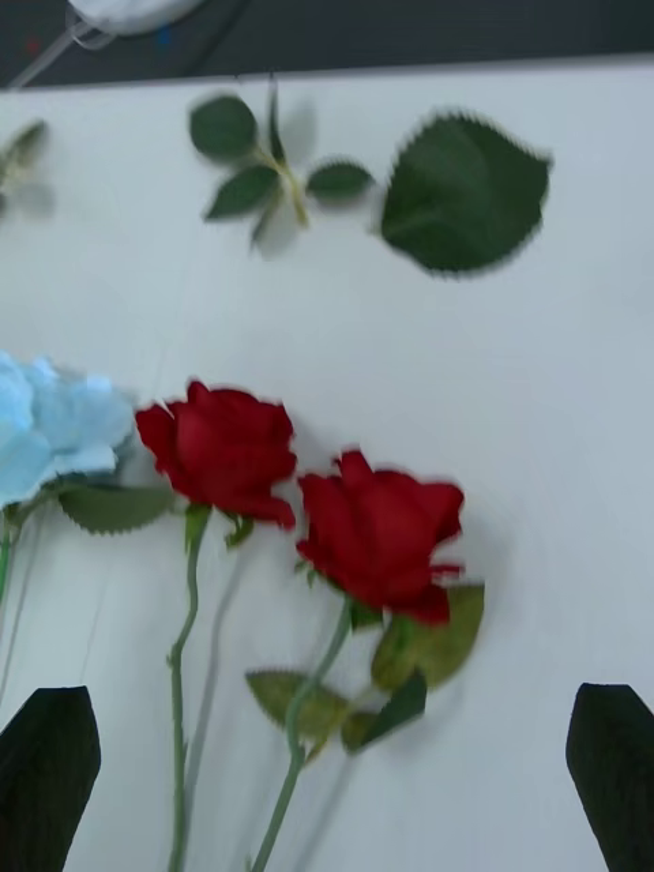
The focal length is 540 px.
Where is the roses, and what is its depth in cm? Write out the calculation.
Position in the image: (226, 448)
Edge pixels: (138, 427), (295, 468)
Size in the image = sqrt((295 - 138)^2 + (468 - 427)^2) = 162 px
Real size ≈ 8.0 cm
Depth = focal length * real size / size in the image = 540 * 8.0 / 162 = 26.7 cm
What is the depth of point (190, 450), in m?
0.252
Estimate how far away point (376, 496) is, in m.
0.229
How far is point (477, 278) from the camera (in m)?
0.312
